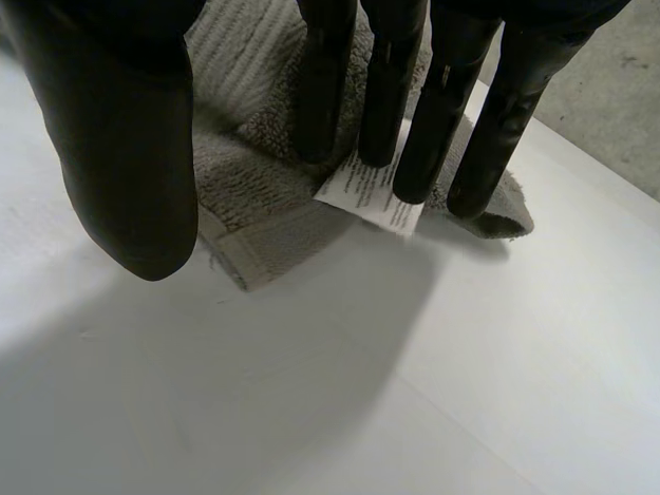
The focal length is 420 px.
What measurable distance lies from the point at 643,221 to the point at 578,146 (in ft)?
0.613

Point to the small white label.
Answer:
(371, 192)

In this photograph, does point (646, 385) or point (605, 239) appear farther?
point (605, 239)

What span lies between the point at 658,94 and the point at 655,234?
22.4 cm

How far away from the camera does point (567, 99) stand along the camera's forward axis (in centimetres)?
53.5

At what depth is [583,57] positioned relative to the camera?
50.9 centimetres

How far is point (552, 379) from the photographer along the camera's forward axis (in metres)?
0.164

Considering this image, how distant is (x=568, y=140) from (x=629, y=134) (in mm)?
67

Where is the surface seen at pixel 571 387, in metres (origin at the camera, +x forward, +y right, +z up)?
(0.166, 0.096, -0.056)

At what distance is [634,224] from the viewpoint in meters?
0.373

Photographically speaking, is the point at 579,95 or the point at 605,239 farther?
the point at 579,95

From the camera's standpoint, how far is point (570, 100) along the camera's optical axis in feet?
1.753

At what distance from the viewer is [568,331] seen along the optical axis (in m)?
0.190

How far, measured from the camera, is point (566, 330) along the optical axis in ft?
0.621

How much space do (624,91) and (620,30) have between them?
7.0 centimetres

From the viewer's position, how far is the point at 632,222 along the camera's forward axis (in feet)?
1.241

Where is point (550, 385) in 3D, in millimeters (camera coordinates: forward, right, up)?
(161, 85, -54)

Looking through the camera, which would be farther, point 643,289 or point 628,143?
point 628,143
